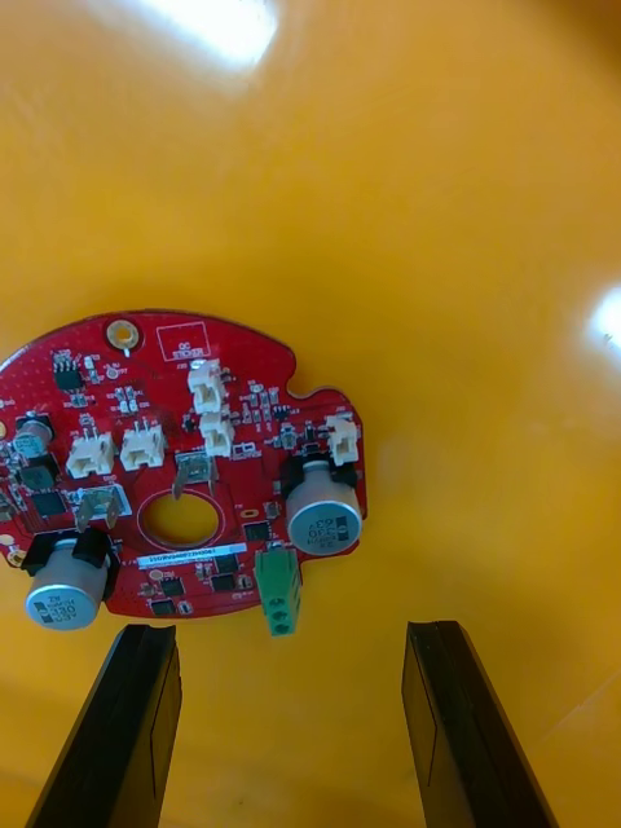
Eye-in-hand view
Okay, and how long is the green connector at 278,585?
About 2.1 cm
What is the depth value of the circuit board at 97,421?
About 10.8 cm
